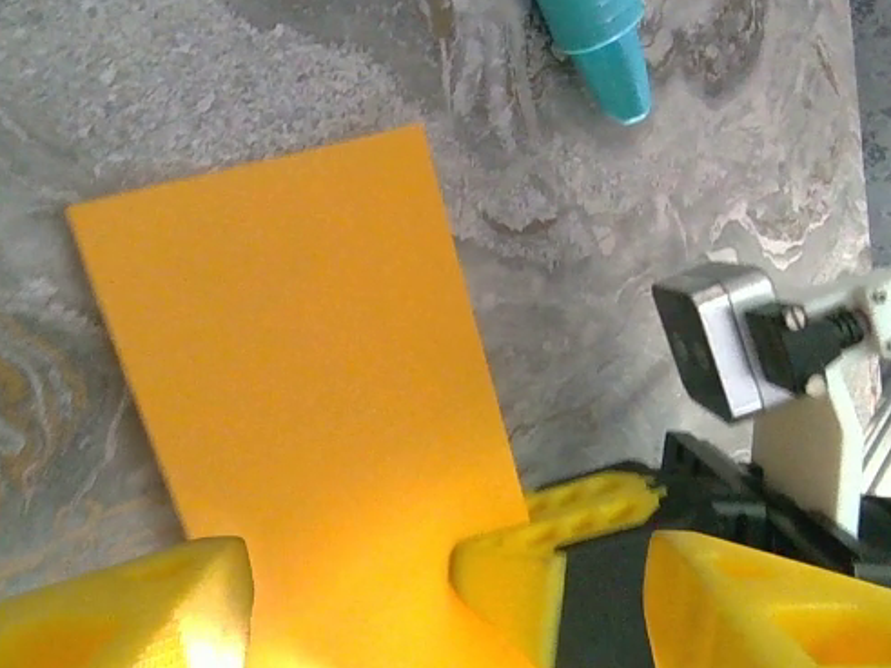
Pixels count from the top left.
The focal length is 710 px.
Operator: Tell me how much farther the gripper must advance to line up with the paper at pixel (300,342). Answer in millimetres. Just the number.
Robot: 92
Operator: Does the paper at pixel (300,342) lie left or right of the jaws?
Robot: left
